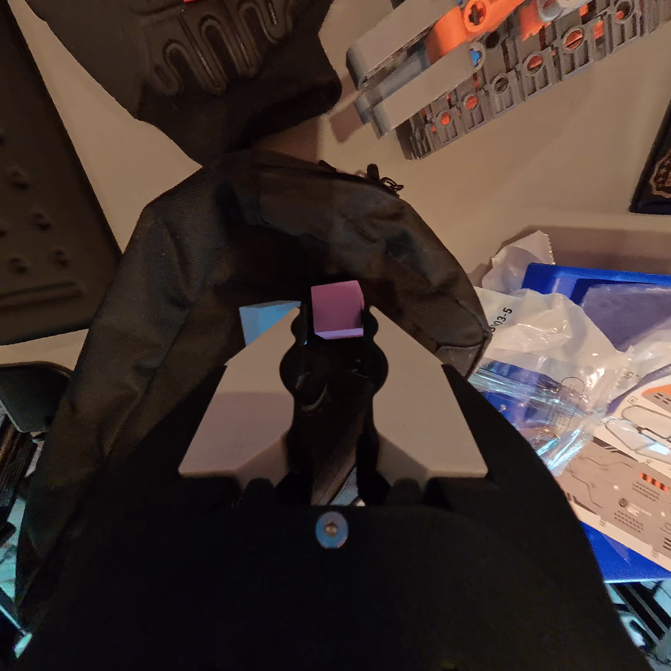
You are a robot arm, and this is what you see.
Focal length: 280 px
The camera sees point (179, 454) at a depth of 6.5 cm.
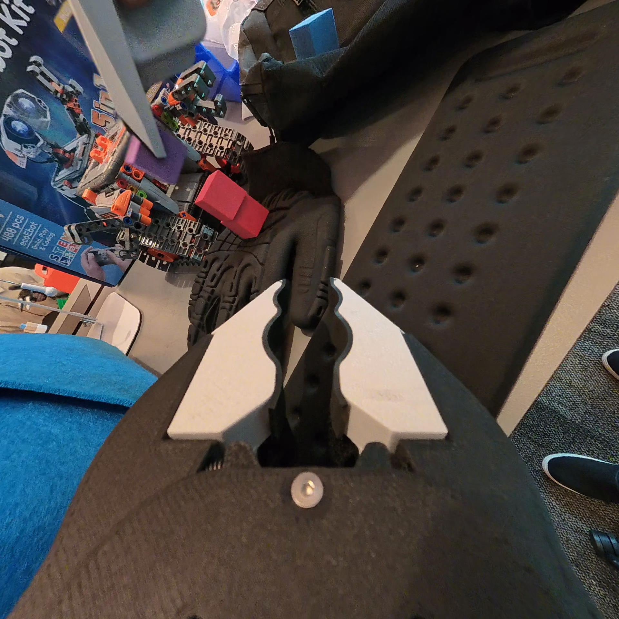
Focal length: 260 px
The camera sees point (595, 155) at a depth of 10.8 cm.
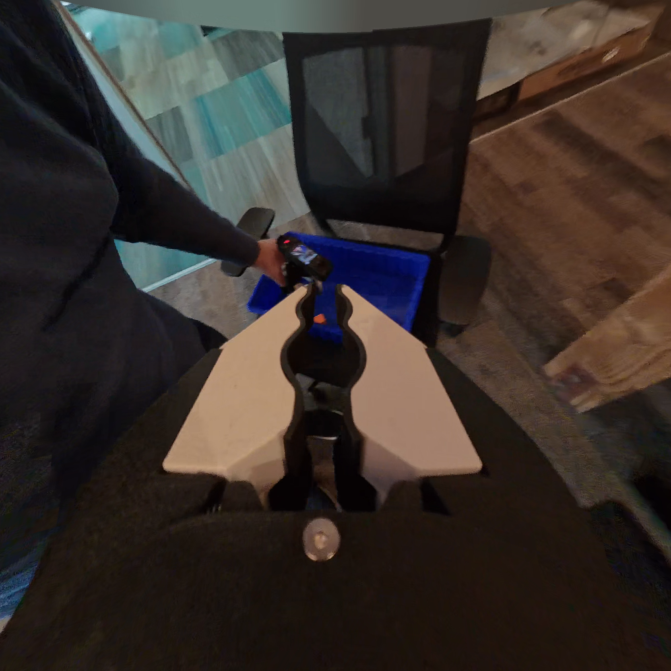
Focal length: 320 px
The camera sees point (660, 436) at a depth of 109.3 cm.
